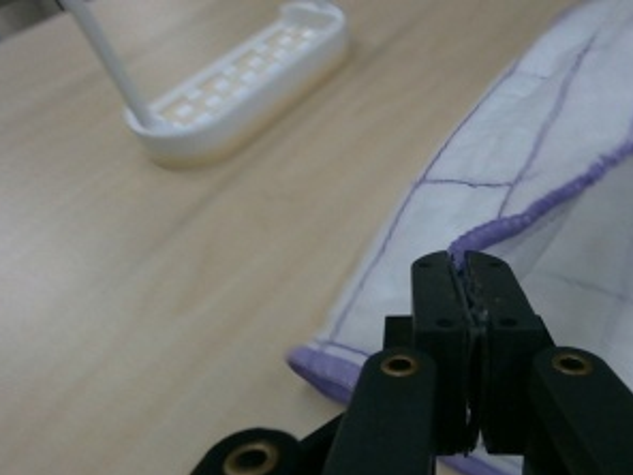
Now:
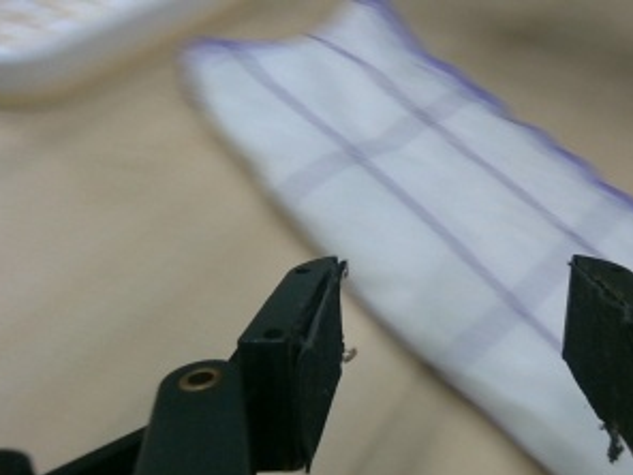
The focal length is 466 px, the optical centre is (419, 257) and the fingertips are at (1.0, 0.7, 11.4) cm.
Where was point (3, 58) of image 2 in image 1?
[188, 131]
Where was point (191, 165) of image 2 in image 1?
[334, 183]
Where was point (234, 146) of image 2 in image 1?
[364, 163]
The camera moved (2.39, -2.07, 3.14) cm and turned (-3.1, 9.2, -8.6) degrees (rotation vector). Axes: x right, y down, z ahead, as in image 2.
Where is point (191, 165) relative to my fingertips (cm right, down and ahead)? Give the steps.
Match in image 1: (334, 183)
Lens distortion: small
With the camera's turn undone = (334, 183) rotated by (3.1, -9.2, 8.6) degrees = (267, 135)
Disparity in x = 267 − 191 = 76 px
Pixels from centre = 267 − 419 = -152 px
Depth = (focal length × move right − pixels from centre × move ahead) ÷ disparity = (466 × 2.39 − (-152) × 3.14) ÷ 76 = (1113.74 − (-477.28)) ÷ 76 = 1591.02 ÷ 76 = 20.9 cm
Right of the camera = (x − centre x) × depth ÷ focal length = (191 − 419) × 20.9 ÷ 466 = -10.2 cm
Down from the camera = (y − centre y) × depth ÷ focal length = (165 − 257) × 20.9 ÷ 466 = -4.1 cm
Offset = (right, down, depth) − fingertips = (-10.2, -4.1, 20.9) − (1.0, 0.7, 11.4) = (-11.2, -4.8, 9.5) cm
Between the fingers? no
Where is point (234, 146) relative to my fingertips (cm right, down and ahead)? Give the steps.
Match in image 1: (364, 163)
Lens distortion: small
With the camera's turn undone = (364, 163) rotated by (3.1, -9.2, 8.6) degrees = (303, 120)
Disparity in x = 303 − 234 = 69 px
Pixels from centre = 303 − 419 = -116 px
Depth = (focal length × move right − pixels from centre × move ahead) ÷ disparity = (466 × 2.39 − (-116) × 3.14) ÷ 69 = (1113.74 − (-364.24)) ÷ 69 = 1477.98 ÷ 69 = 21.4 cm
Right of the camera = (x − centre x) × depth ÷ focal length = (234 − 419) × 21.4 ÷ 466 = -8.5 cm
Down from the camera = (y − centre y) × depth ÷ focal length = (146 − 257) × 21.4 ÷ 466 = -5.1 cm
Offset = (right, down, depth) − fingertips = (-8.5, -5.1, 21.4) − (1.0, 0.7, 11.4) = (-9.5, -5.8, 10.0) cm
Between the fingers? no
